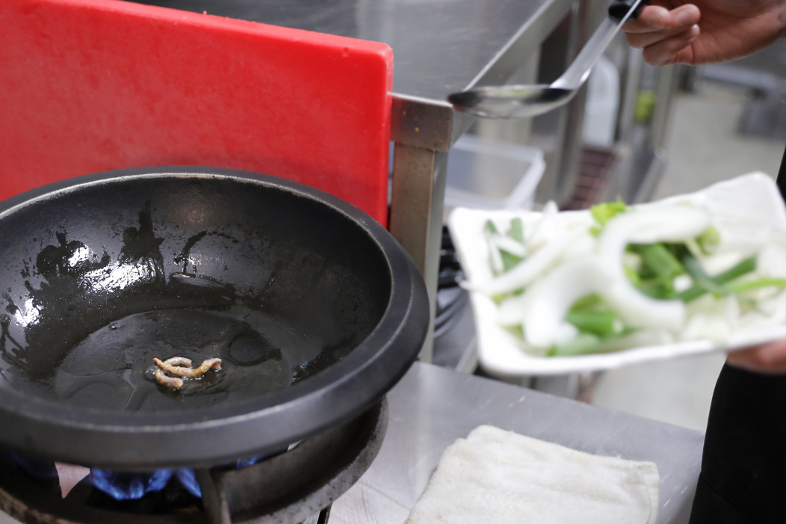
The distance of the pile of vegetables seen at column 621, row 278 from the green onion piece seen at column 718, row 279 is about 5.9 cm.
The estimated depth of the pile of vegetables from the camera is 56.3 cm.
From the camera's viewpoint, the farther of the spot at column 759, row 466 and the spot at column 89, row 522 is the spot at column 759, row 466.
Along the camera's viewing axis, the green onion piece seen at column 718, row 279 is 58.4 cm out.
